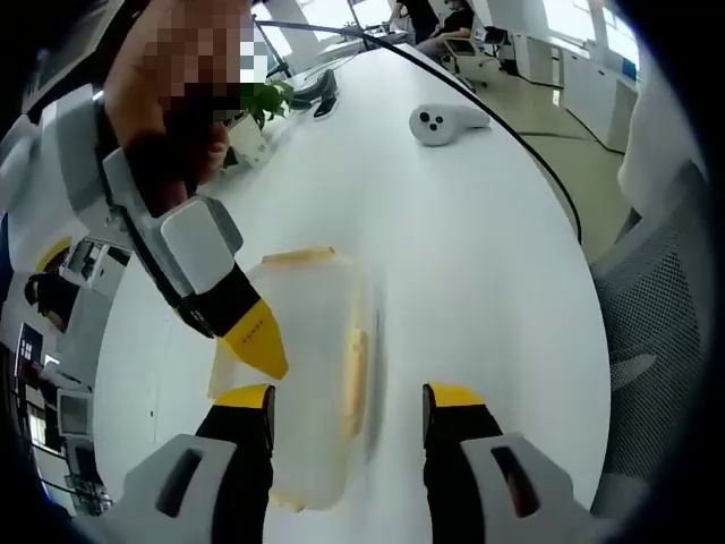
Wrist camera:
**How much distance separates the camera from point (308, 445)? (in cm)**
16.9 centimeters.

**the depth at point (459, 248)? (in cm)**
21.6 centimeters.

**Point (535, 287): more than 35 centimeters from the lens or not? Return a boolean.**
False

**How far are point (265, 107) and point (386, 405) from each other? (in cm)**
57.8 centimeters.

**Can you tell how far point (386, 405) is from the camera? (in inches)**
6.7 inches.

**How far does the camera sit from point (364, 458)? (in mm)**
152 millimeters.

